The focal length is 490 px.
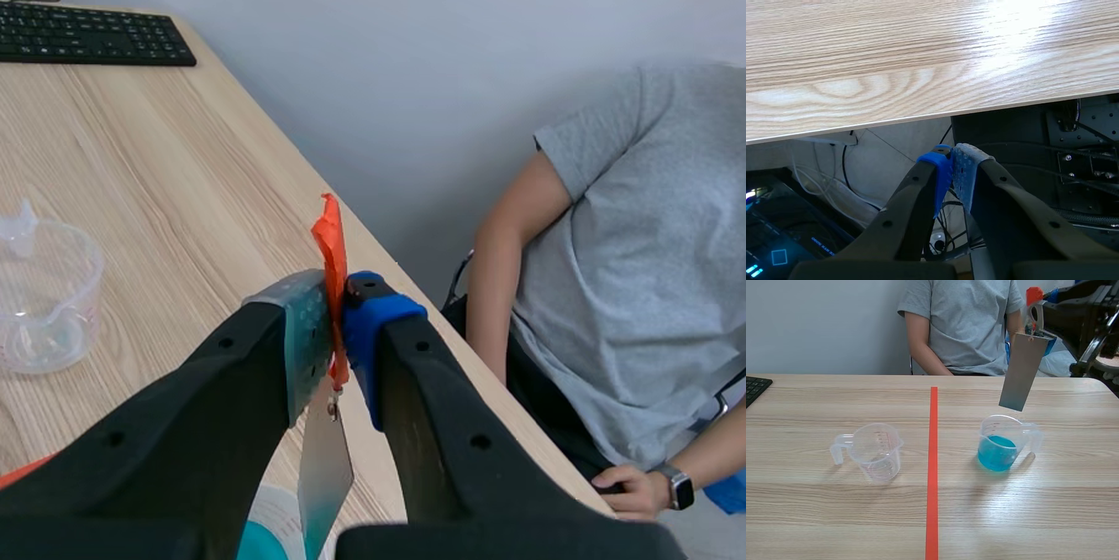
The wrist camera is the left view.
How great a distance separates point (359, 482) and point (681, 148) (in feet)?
2.03

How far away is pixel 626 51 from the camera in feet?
2.59

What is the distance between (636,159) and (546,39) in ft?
0.86

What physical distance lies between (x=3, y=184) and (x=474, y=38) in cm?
69.2

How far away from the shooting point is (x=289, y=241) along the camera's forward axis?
0.55m

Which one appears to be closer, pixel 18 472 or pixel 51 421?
pixel 18 472

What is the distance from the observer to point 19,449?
334mm

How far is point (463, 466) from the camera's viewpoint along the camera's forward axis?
6.2 cm

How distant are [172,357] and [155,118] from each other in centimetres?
35.0

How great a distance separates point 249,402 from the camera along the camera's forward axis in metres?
0.09

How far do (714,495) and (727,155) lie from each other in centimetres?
144.9

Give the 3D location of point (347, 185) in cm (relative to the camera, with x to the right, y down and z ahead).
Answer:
(-5.3, -19.7, 102.1)

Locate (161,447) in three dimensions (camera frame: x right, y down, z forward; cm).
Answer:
(-2.8, 2.2, 6.5)

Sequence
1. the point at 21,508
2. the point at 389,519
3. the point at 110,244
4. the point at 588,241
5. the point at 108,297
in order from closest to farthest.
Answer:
the point at 21,508 → the point at 389,519 → the point at 108,297 → the point at 110,244 → the point at 588,241

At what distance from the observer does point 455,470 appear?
0.06m

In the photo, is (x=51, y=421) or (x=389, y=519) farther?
(x=389, y=519)

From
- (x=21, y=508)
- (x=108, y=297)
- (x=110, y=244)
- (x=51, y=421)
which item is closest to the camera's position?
(x=21, y=508)

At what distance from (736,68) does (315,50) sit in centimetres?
64.0

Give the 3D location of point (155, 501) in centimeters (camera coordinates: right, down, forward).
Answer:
(-2.9, 2.9, 6.4)

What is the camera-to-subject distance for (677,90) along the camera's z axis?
0.67 meters

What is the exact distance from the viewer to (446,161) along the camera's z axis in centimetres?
96.4

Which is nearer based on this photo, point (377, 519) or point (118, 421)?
point (118, 421)

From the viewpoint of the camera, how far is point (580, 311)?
2.326 ft
